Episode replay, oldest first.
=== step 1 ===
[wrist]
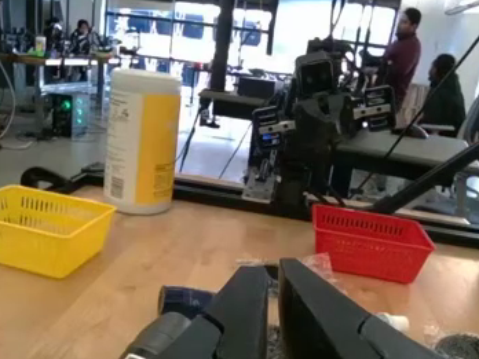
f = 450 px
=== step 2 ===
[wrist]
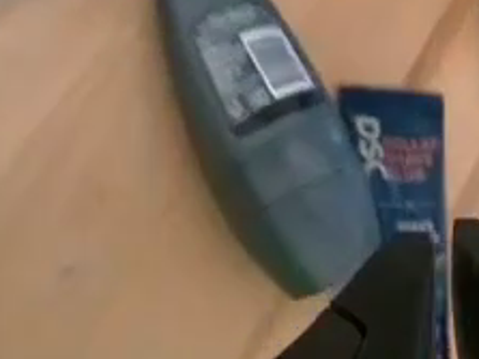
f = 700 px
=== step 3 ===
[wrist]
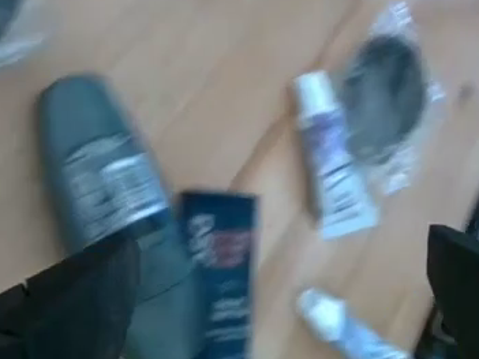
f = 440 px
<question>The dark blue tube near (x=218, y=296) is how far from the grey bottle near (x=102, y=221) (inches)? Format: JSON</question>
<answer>{"answer_in": 3.0}</answer>
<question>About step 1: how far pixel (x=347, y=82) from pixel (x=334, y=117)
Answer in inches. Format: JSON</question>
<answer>{"answer_in": 3.6}</answer>
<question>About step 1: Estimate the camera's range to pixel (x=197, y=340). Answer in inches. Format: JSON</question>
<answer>{"answer_in": 2.6}</answer>
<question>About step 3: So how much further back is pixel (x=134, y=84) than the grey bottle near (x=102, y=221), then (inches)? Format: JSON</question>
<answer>{"answer_in": 1.4}</answer>
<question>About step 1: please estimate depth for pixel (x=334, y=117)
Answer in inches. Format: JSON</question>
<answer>{"answer_in": 21.6}</answer>
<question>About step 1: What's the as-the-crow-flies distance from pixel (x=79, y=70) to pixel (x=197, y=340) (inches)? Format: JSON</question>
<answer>{"answer_in": 188.3}</answer>
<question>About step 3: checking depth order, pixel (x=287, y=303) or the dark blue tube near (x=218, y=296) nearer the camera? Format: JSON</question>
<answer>{"answer": "dark blue tube near (x=218, y=296)"}</answer>
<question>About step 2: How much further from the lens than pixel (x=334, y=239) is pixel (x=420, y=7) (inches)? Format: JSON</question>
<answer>{"answer_in": 2.3}</answer>
